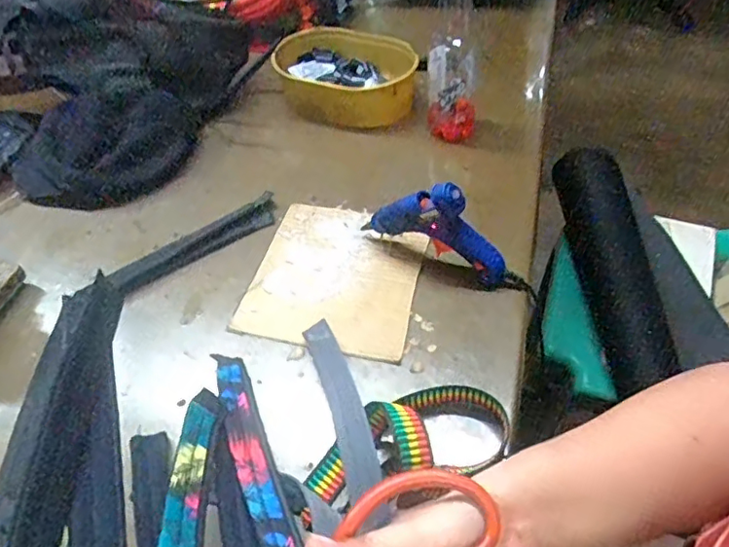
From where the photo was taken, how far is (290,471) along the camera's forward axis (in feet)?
1.413

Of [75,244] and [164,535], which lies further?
[75,244]

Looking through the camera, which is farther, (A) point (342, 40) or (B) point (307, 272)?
(A) point (342, 40)

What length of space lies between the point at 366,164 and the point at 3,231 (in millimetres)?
415

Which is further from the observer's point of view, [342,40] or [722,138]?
[722,138]

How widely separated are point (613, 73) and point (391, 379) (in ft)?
5.577

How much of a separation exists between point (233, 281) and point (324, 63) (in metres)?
0.363

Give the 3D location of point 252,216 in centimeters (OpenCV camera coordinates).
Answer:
(-12.0, -6.1, 60.9)

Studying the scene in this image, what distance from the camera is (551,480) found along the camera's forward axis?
320 millimetres

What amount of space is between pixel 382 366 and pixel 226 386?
13.1 cm

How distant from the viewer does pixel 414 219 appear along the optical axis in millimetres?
519

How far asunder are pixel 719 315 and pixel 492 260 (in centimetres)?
48.5

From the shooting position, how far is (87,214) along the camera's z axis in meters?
0.638

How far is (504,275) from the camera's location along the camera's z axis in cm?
52.2

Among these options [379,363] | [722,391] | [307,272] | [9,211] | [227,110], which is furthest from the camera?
[227,110]

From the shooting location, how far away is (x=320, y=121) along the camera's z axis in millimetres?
725

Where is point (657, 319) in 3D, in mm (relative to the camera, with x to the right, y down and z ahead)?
(418, 66, 812)

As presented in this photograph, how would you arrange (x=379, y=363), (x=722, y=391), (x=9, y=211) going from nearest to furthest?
(x=722, y=391) < (x=379, y=363) < (x=9, y=211)

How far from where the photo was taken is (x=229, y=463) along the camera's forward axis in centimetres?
40.1

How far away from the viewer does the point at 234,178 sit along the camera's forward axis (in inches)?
26.64

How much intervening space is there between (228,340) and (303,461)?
0.460 ft

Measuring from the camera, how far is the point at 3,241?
2.044 feet

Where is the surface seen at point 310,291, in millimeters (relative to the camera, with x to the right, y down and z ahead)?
(-51, 17, 544)
